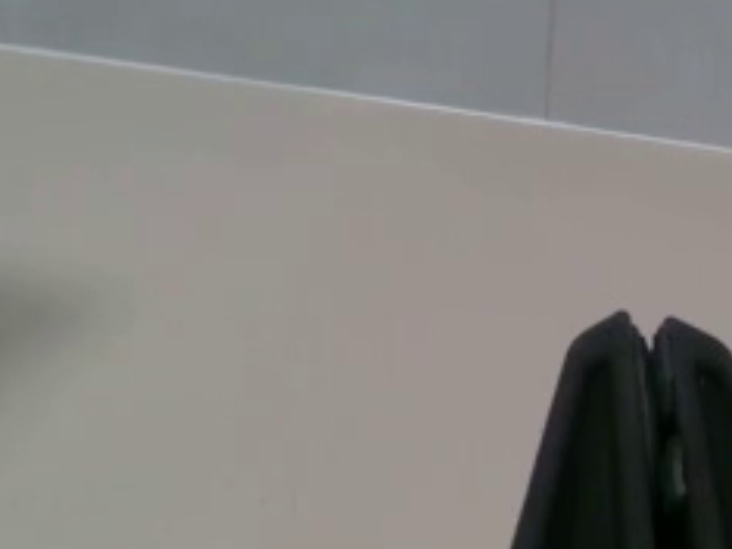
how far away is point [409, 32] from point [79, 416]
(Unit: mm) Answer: 397 mm.
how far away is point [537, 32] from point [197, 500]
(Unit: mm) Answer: 429 mm.
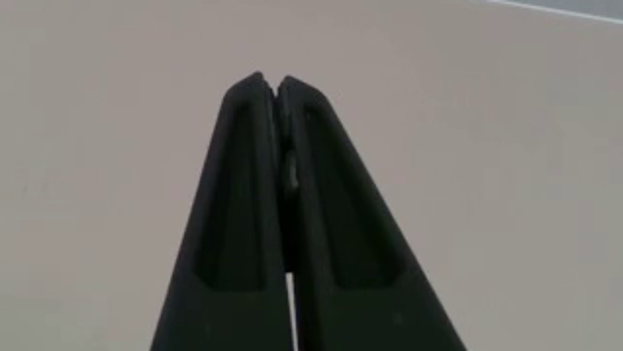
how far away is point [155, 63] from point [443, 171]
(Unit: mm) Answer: 247 mm.
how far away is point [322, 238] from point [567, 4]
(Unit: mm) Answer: 702 mm.
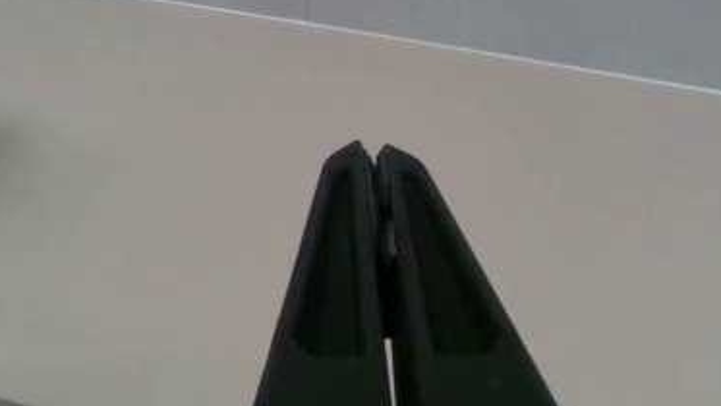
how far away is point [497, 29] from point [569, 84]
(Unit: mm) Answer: 105 mm.
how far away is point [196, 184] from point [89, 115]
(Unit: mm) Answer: 136 mm.
